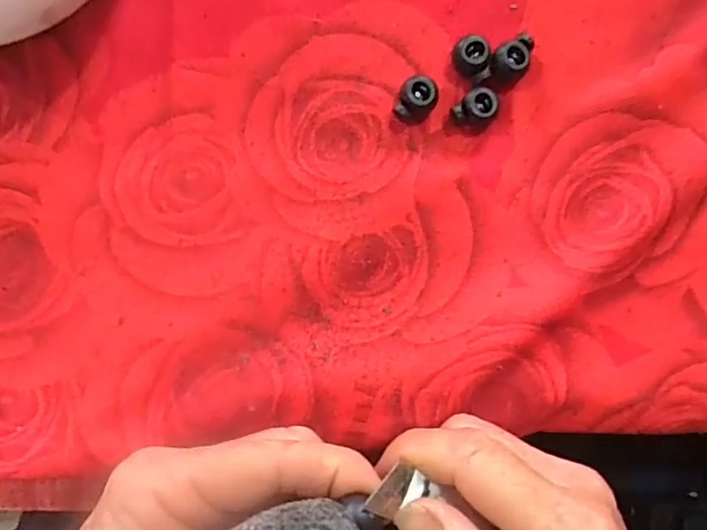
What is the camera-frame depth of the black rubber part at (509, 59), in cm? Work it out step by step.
Edges: (492, 79), (532, 39)
Actual size across the view ~ 2.3 cm
Apparent size = sqrt((532 - 492)**2 + (79 - 39)**2) = 57 px
Focal length ~ 560 px
Distance from the camera = focal length * actual size / apparent size = 560 * 2.3 / 57 = 22.6 cm
